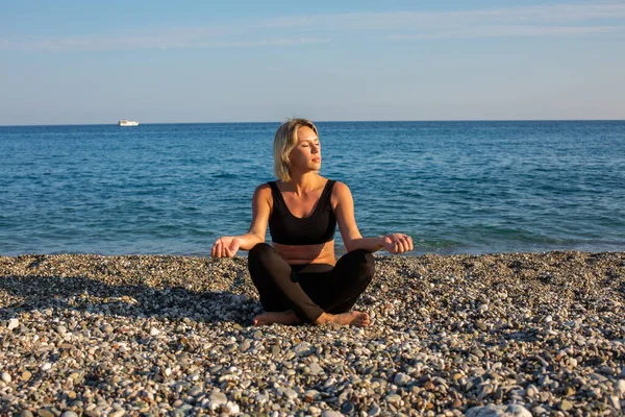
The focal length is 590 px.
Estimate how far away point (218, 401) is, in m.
3.871
